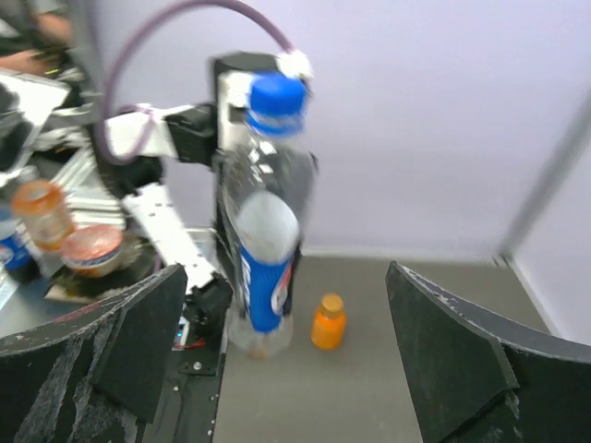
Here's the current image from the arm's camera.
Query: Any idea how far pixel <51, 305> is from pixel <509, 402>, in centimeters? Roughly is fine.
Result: 88 centimeters
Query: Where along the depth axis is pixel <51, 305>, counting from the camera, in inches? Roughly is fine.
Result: 29 inches
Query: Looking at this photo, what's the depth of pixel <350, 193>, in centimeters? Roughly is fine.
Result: 91 centimeters
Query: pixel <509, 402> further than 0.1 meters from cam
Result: no
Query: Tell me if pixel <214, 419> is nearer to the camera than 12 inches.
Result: no
